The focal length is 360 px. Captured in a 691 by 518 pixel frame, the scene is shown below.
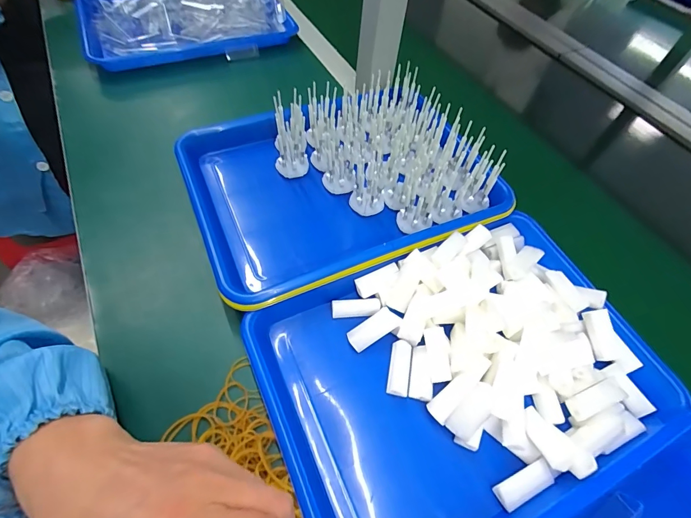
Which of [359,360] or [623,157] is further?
[623,157]

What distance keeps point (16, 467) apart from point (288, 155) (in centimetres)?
34.9

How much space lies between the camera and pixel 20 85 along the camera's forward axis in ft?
2.493

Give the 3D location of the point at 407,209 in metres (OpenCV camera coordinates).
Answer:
(0.067, -0.053, 0.392)

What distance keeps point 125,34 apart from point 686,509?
2.961ft

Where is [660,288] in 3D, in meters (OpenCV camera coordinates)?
(1.299, 0.121, 1.499)

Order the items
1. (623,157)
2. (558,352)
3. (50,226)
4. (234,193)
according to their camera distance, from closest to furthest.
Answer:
(558,352) → (234,193) → (50,226) → (623,157)

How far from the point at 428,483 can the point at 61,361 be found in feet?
0.934

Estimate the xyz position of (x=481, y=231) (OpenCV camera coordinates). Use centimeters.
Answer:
(14.5, -3.0, 38.8)

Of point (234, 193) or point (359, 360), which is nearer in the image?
point (359, 360)

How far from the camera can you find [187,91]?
1.812 ft

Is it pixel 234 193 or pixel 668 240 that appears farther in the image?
pixel 668 240

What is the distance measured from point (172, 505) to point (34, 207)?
0.995m

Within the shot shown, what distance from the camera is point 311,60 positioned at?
61.8 cm

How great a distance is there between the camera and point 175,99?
542 mm

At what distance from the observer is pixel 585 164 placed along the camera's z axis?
50.78 inches

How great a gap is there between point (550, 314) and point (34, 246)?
1.299 meters

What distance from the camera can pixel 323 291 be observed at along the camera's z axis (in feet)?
1.174

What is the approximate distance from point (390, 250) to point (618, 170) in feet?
4.411

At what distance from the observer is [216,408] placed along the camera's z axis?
30.4 cm

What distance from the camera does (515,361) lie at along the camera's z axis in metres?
0.303

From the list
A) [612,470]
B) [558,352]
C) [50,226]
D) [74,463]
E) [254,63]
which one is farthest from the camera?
[50,226]

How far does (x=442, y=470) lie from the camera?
0.290 metres
